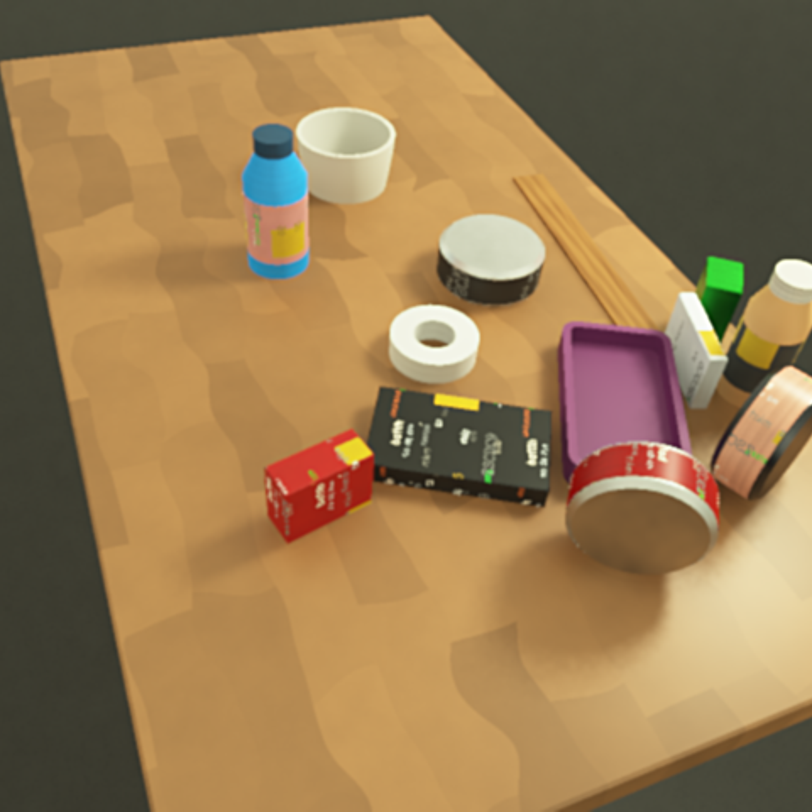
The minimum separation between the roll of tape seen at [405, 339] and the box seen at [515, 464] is 28 millimeters.
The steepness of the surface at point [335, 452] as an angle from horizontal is 0 deg.
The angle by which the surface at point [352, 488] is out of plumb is 0 deg.
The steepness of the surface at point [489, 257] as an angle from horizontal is 0 deg.
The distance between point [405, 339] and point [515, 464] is 135 millimeters.
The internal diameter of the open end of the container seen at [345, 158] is 80 millimeters.
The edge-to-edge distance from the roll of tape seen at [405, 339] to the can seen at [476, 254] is 33 millimeters.
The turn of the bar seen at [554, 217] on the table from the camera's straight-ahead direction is 21 deg.
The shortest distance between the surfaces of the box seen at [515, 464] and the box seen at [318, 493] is 5 millimeters.
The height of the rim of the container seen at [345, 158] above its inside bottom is 43 millimeters.
